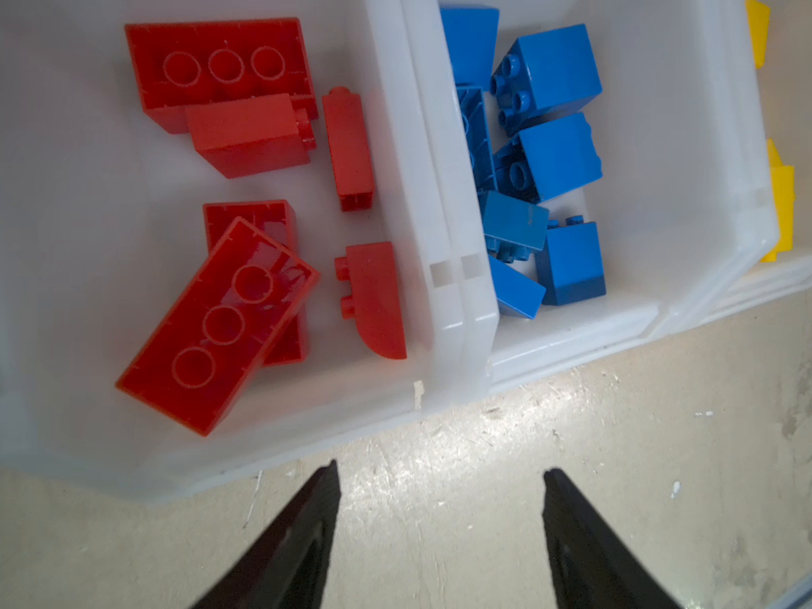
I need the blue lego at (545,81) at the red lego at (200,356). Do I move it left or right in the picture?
left
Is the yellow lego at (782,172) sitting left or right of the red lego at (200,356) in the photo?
right
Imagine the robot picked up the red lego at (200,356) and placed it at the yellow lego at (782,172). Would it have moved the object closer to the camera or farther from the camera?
farther
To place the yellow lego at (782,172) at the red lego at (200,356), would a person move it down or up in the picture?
down
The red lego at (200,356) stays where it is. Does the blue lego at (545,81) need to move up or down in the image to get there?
down
